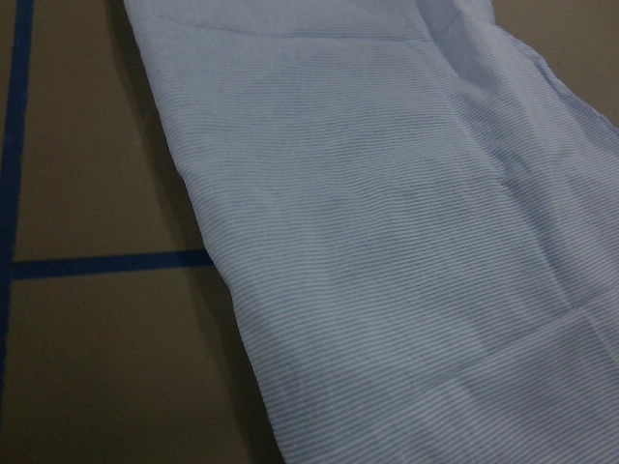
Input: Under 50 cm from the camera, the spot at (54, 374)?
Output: yes
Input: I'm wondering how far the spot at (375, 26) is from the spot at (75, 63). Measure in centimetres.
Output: 21.6
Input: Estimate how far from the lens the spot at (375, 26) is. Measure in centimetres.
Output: 35.0
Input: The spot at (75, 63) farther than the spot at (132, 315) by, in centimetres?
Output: 5.7
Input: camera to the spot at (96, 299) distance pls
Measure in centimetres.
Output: 22.3
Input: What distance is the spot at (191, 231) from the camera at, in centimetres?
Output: 24.8
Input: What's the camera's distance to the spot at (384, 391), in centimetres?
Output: 20.8
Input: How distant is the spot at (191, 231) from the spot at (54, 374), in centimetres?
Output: 9.4
